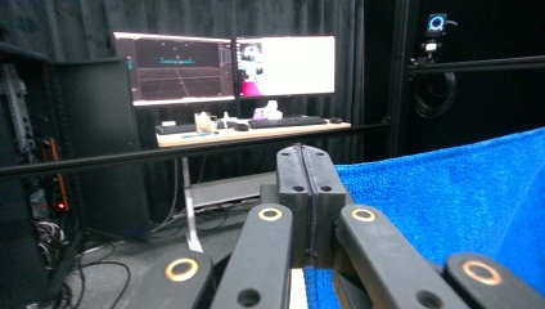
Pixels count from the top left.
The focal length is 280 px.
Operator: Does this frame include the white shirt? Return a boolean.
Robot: False
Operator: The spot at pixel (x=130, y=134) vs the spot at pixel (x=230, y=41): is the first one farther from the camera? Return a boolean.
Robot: False
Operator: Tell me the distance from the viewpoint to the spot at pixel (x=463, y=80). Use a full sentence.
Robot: The camera is separated from the spot at pixel (x=463, y=80) by 125cm.
